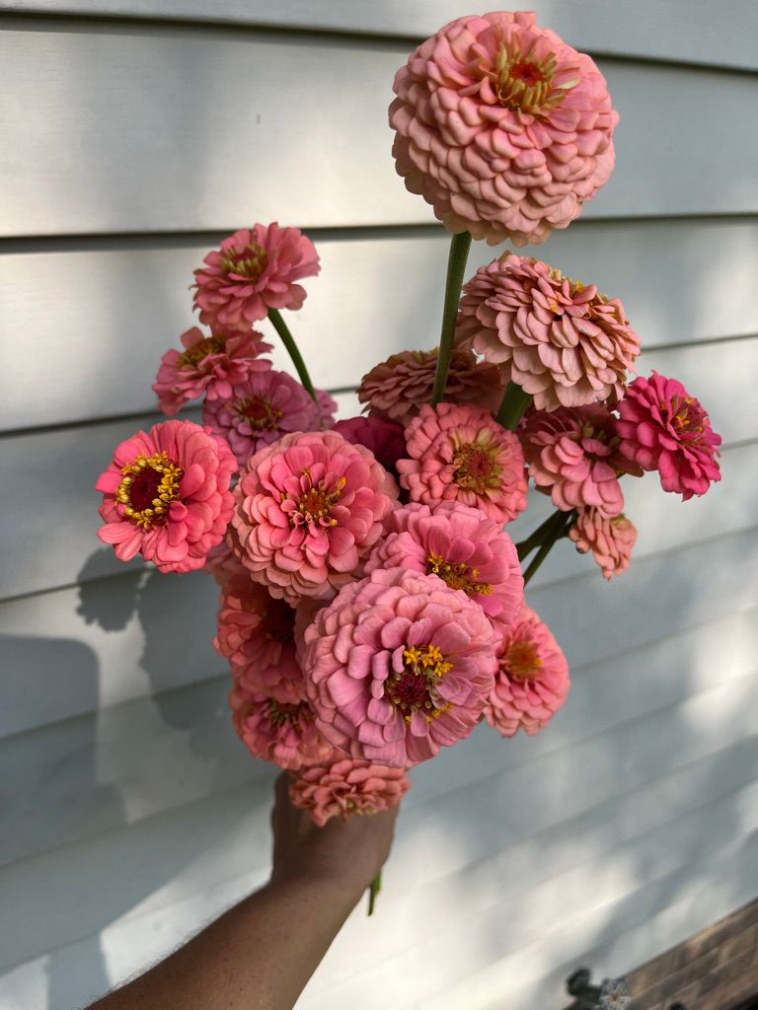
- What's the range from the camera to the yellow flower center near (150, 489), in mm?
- 468 millimetres.
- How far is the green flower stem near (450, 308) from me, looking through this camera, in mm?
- 479 millimetres.
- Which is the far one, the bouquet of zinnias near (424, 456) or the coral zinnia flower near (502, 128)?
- The bouquet of zinnias.
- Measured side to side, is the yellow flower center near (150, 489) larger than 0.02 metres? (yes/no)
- Yes.
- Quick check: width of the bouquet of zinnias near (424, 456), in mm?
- 246 millimetres.
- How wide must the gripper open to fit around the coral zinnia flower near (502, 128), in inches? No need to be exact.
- 4 inches.
